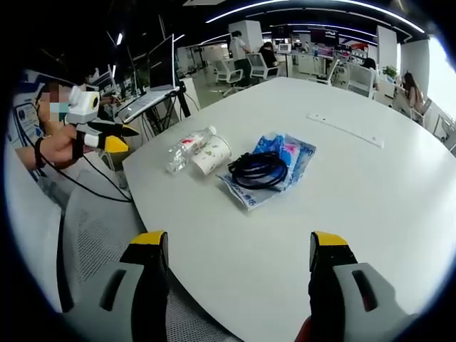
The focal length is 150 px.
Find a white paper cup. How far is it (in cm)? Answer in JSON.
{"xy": [216, 152], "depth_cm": 32.2}
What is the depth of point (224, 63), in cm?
255.2
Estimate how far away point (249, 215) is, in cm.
25.5
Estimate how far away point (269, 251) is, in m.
0.201
